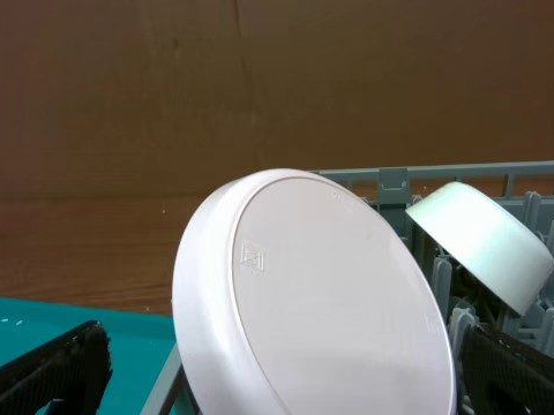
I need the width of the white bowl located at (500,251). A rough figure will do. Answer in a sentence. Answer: The width of the white bowl located at (500,251) is 2 in.
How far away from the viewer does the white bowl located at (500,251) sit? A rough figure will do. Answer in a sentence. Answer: The distance from the camera to the white bowl located at (500,251) is 10 in.
